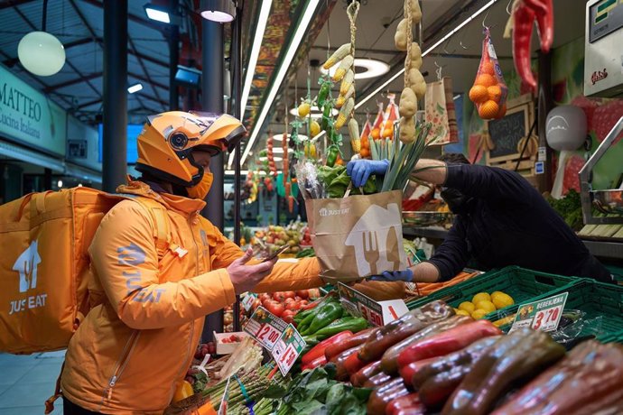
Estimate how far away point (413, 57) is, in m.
2.313
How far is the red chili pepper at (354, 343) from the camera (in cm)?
177.6
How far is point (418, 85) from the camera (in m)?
2.287
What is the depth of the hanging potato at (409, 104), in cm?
214.1
